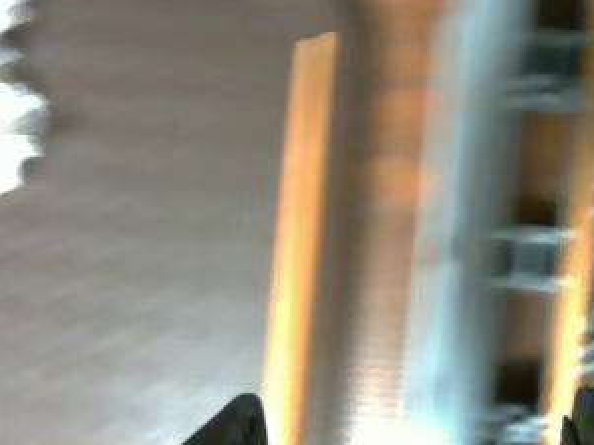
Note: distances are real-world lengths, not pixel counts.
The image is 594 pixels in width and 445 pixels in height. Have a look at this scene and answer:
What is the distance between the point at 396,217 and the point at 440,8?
76 mm

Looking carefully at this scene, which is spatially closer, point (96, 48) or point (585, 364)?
point (585, 364)

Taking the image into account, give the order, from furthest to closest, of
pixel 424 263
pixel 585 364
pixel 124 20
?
1. pixel 124 20
2. pixel 424 263
3. pixel 585 364

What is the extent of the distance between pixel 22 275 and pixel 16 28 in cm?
9.1

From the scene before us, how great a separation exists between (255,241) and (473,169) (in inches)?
3.77

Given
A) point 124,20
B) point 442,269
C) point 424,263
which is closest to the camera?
point 442,269

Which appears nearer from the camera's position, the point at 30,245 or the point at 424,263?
the point at 424,263

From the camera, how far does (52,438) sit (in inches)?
10.16

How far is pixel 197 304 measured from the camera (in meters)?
0.244

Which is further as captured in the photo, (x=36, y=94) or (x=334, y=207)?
(x=36, y=94)

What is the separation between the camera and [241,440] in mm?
82

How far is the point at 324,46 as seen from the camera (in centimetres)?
23.1

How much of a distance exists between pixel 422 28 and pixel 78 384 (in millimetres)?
181

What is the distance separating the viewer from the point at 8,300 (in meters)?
0.262

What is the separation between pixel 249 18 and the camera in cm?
23.8

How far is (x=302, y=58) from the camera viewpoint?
23.4 centimetres

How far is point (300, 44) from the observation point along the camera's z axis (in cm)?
23.4

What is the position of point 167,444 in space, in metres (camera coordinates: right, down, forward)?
(-0.046, 0.081, 0.247)

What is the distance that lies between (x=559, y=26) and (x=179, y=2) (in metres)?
0.136

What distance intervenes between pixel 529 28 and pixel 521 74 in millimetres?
16

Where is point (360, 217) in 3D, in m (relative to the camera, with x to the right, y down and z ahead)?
(0.023, -0.002, 0.229)

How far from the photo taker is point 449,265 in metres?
0.171

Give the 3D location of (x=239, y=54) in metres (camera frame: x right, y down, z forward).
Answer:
(-0.020, -0.061, 0.239)
